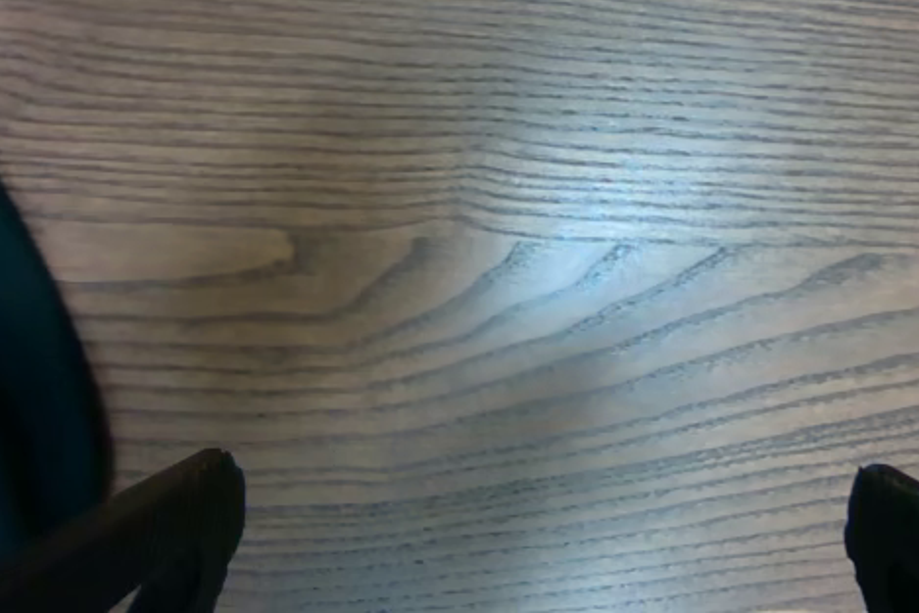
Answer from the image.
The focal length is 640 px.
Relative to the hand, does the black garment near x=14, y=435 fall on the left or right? left
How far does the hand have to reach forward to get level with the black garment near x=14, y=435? ~2.1 inches
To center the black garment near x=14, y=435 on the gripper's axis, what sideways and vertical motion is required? left: 5.4 inches; down: 1.5 inches
